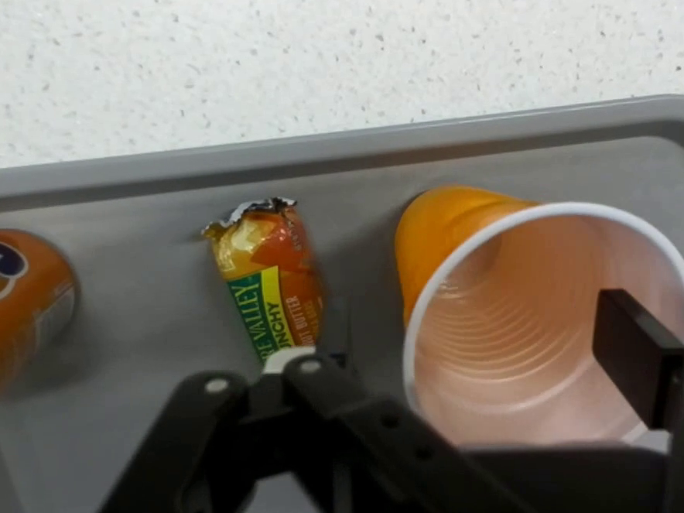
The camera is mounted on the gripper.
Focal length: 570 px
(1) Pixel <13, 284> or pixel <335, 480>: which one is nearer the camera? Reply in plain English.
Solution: Between pixel <13, 284> and pixel <335, 480>, the one closer to the camera is pixel <335, 480>.
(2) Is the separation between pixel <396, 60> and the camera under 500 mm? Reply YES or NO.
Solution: YES
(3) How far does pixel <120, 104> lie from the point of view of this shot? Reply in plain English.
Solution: The picture puts pixel <120, 104> at a depth of 257 mm.
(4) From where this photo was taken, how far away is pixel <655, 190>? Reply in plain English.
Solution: Along the camera's viewing axis, pixel <655, 190> is 278 mm out.
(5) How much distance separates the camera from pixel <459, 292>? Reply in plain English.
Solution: Along the camera's viewing axis, pixel <459, 292> is 276 mm out.
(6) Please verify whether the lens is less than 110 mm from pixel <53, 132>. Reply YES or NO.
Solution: NO
